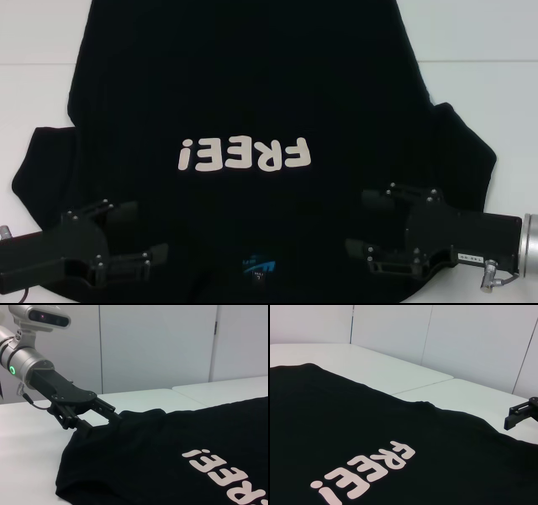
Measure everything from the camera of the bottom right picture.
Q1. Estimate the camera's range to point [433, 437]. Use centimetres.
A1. Somewhere near 44.4 cm.

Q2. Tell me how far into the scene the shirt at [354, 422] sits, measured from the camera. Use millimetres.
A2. About 457 mm from the camera.

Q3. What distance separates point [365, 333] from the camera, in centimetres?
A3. 112.6 cm, roughly.

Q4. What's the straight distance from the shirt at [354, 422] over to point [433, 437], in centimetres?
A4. Just about 14.4 cm.

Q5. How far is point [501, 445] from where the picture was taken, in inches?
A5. The camera is 18.1 in from point [501, 445].

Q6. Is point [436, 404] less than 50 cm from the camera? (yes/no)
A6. No

